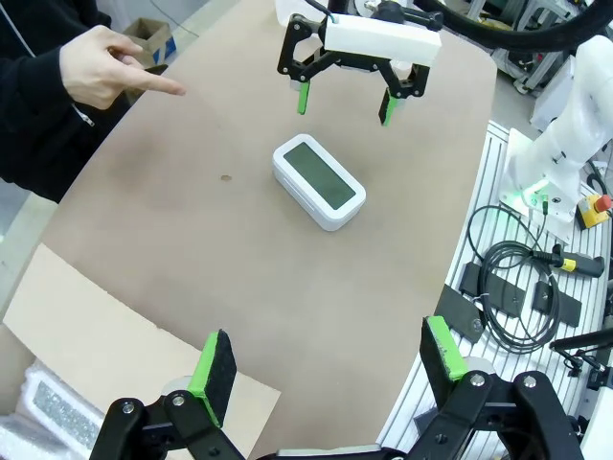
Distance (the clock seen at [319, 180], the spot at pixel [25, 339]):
40.9 cm
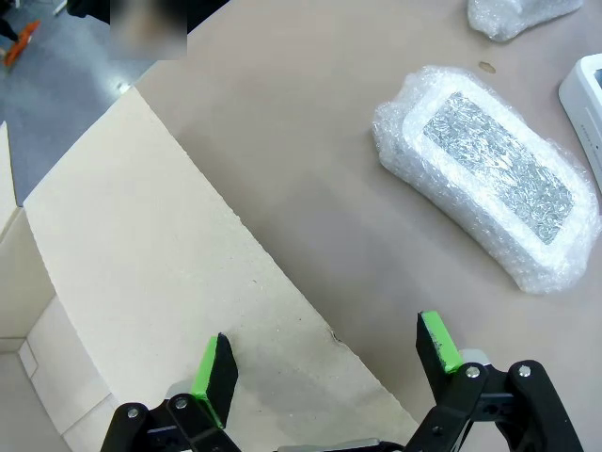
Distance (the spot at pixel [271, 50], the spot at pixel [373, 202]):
15.0 cm
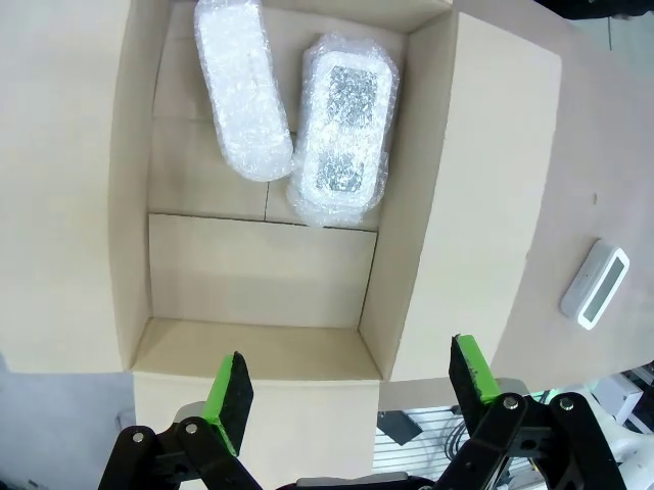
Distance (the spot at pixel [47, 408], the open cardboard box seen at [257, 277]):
159.0 cm
